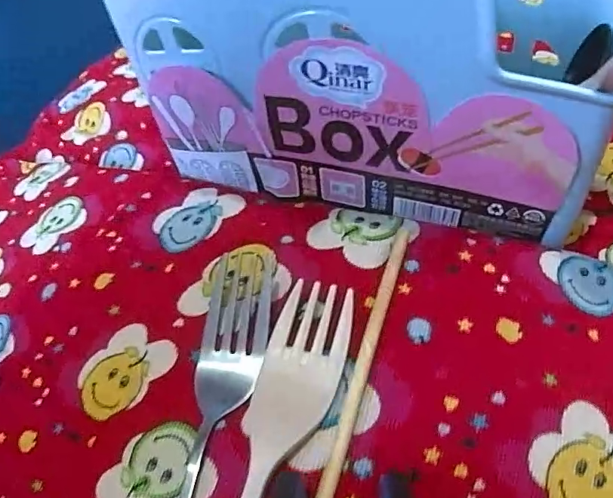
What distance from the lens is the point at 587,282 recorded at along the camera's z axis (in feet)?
0.481

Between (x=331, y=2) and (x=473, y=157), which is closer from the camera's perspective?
(x=331, y=2)

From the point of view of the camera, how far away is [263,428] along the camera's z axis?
0.430ft

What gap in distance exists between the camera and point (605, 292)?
142 millimetres

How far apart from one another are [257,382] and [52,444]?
0.271 ft

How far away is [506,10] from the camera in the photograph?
0.155 metres

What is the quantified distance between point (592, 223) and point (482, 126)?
98 mm

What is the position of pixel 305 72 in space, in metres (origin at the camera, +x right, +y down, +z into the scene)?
(-0.001, -0.060, 0.147)

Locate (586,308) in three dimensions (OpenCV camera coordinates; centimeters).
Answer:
(9.7, 1.6, 14.0)

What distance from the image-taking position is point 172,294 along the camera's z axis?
175 mm

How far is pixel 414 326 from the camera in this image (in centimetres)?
14.7

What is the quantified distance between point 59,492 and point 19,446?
0.100ft

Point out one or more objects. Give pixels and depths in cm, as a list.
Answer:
- metal fork [216, 373]: 14.7 cm

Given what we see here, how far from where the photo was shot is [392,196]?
0.179 metres

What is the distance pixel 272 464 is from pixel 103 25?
711 millimetres

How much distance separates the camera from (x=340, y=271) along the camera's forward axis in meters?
0.166
